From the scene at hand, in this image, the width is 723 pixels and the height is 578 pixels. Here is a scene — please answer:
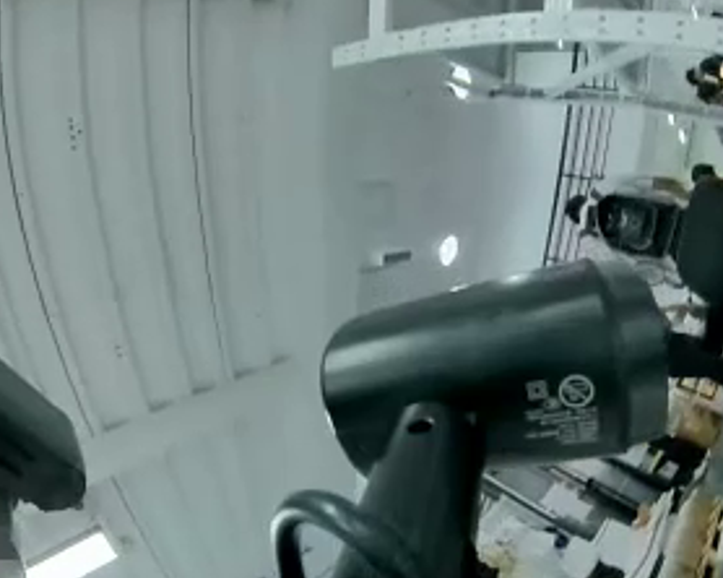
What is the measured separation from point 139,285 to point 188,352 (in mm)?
393

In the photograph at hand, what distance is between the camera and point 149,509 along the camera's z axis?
5.552ft

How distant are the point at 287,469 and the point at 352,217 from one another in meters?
1.602

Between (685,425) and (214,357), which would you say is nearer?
(214,357)

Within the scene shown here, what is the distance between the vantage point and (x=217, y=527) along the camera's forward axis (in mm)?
2005

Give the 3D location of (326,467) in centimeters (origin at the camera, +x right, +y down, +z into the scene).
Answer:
(-23.8, 113.8, 233.9)

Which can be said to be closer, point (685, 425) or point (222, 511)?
point (222, 511)

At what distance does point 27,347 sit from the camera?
1259 millimetres

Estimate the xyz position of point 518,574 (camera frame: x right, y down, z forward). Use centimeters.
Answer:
(118.2, 204.0, 223.6)

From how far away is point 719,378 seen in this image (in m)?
1.938

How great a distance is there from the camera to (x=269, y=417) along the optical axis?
2144mm

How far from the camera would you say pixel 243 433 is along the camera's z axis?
2.040 metres

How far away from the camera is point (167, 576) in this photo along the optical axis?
1793mm

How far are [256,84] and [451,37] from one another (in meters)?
1.242

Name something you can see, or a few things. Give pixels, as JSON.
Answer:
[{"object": "hair dryer", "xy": [511, 365]}]

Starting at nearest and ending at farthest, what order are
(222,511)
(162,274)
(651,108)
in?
(651,108) → (162,274) → (222,511)

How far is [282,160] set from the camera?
188.5 cm

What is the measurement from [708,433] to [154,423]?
5.312 meters
